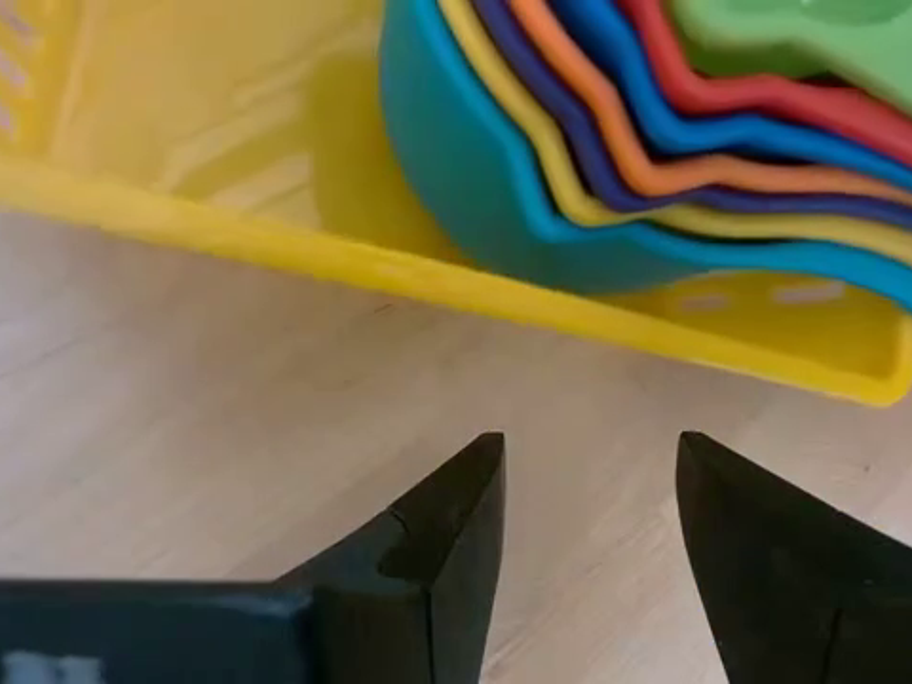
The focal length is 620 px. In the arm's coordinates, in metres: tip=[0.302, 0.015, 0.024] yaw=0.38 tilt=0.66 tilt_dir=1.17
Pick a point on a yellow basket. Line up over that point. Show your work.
Yellow basket: at (156, 120)
Going straight down, the gripper lands at: (512, 447)
Error right in the image ≈ -0.071 m
Error up in the image ≈ 0.060 m
Image right, in the arm's axes = (cos(yaw), sin(yaw)) = (cos(0.38), sin(0.38)) = (0.929, 0.371)
Image up, in the arm's axes = (-sin(yaw), cos(yaw)) = (-0.371, 0.929)
Move = error right × image right + error up × image up = -0.071 × (0.929, 0.371) + 0.060 × (-0.371, 0.929) = (-0.088, 0.029) m
Target = tip + move = (0.302, 0.015) + (-0.088, 0.029) = (0.214, 0.044) m
Distance to move = √((-0.088)² + 0.029²) = 0.093 m
Lined up before the move (within 0.02 m)? 0.093 ≥ 0.02, so no
